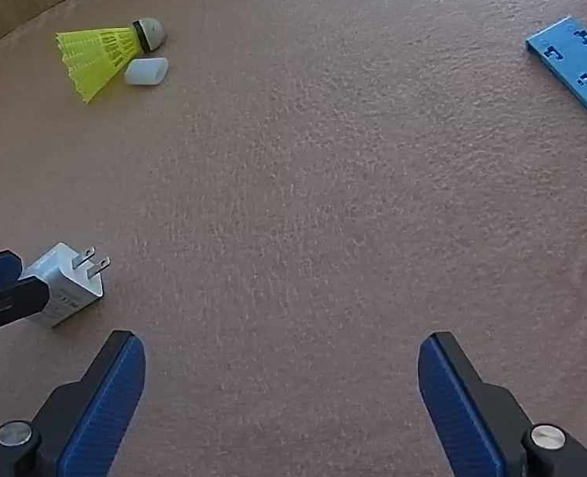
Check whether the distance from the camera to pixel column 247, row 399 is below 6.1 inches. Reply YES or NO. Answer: NO
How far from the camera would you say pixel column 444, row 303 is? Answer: 7.6 inches
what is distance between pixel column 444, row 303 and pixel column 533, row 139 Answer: 3.5 inches
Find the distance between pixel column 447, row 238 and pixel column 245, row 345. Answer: 4.1 inches
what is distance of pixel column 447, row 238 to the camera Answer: 8.0 inches
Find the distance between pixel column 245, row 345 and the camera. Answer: 8.6 inches
